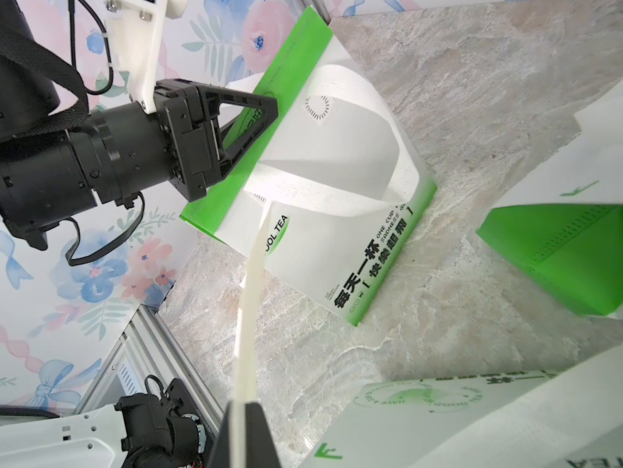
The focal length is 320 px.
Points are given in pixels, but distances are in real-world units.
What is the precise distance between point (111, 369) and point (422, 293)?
0.637 meters

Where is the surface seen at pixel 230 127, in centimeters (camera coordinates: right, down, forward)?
(-7.0, -8.4, 26.2)

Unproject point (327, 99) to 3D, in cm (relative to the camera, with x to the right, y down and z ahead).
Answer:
(1.1, -11.0, 28.7)

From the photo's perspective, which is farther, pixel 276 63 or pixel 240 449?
pixel 276 63

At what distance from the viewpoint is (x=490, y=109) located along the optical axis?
0.473 m

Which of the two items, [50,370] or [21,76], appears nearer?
[21,76]

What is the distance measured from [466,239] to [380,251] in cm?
10.2

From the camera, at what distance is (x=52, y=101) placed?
0.160 meters

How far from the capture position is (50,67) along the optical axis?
14.9cm

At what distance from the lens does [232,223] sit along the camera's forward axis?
0.902 ft

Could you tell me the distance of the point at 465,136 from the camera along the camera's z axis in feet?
1.556

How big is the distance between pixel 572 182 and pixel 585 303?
0.425 ft

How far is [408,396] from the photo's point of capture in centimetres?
28.9

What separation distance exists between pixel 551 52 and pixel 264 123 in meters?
0.414

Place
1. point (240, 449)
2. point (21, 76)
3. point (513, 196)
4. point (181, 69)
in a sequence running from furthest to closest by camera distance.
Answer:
point (181, 69) → point (513, 196) → point (21, 76) → point (240, 449)

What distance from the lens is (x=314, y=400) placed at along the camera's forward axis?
42.9 cm

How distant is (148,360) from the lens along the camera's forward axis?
0.588 meters

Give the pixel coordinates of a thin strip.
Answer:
[246,305]
